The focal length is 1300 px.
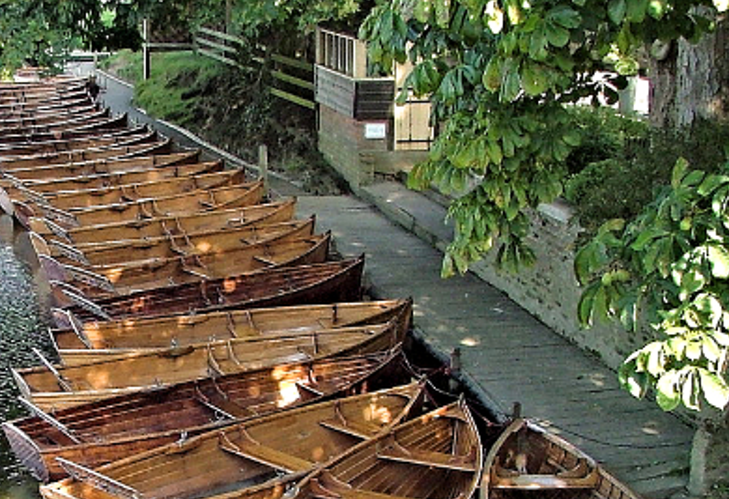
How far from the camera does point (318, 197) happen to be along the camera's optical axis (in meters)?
21.5

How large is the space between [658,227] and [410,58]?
2.76 m

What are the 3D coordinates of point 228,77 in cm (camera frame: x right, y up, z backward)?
(-306, 388, -2940)

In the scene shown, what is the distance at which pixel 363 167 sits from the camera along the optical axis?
21150 mm

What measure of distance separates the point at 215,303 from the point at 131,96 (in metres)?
19.9

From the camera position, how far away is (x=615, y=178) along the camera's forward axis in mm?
13142

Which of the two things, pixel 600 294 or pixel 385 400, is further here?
pixel 385 400

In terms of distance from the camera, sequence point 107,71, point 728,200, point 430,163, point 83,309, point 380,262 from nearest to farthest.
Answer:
point 728,200
point 430,163
point 83,309
point 380,262
point 107,71

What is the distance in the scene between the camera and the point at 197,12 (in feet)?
70.6

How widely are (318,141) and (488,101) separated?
15381 millimetres

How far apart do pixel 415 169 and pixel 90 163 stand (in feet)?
42.2

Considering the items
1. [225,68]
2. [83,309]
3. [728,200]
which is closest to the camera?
[728,200]

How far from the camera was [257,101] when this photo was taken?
26251mm

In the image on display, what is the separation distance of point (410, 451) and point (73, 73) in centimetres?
2755

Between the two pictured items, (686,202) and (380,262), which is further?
(380,262)

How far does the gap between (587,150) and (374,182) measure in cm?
648

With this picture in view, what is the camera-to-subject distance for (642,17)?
24.2 ft

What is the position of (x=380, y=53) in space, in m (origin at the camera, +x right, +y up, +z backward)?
(0.10, 1.23, -8.19)

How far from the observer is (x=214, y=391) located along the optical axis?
40.2 ft

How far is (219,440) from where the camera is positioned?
11.2 metres

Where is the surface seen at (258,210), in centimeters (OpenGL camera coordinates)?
(-145, 54, -1786)

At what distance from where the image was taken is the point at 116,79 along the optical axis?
3646 centimetres

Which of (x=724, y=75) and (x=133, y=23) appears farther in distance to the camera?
(x=133, y=23)
